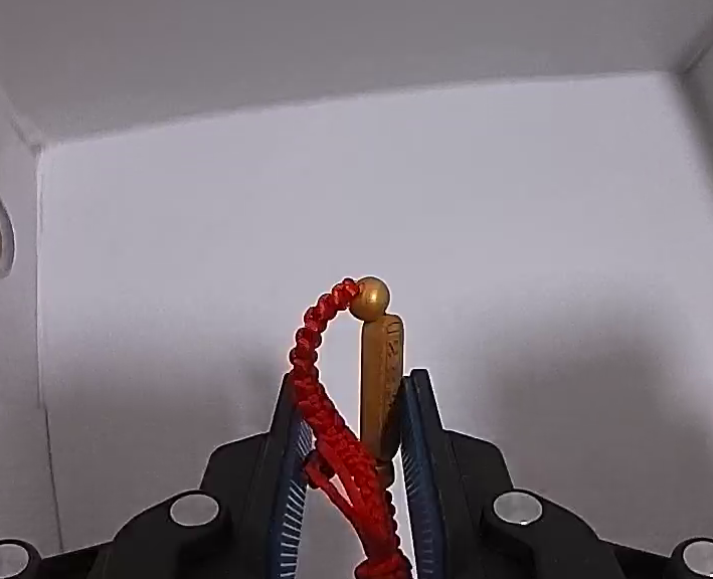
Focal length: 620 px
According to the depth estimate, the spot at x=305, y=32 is 22 centimeters from the camera.
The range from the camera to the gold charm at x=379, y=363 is 12 centimeters.
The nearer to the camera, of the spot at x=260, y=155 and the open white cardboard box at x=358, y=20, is the open white cardboard box at x=358, y=20.
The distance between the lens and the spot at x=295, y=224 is 24 centimeters.
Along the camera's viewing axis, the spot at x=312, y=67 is 24 centimeters out.
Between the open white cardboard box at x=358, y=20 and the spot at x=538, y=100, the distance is 10 centimeters.
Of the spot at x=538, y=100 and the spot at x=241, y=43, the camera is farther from the spot at x=538, y=100.
